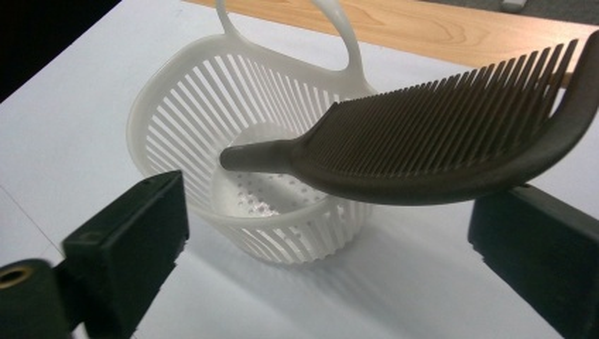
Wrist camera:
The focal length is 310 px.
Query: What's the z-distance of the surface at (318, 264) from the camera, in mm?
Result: 197 millimeters
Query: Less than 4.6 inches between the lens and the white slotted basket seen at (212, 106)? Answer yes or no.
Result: no
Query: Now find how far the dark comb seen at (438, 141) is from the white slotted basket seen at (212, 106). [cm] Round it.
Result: 17 centimeters
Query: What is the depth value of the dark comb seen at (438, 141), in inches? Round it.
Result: 3 inches
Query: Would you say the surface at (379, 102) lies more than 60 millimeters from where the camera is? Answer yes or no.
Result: yes
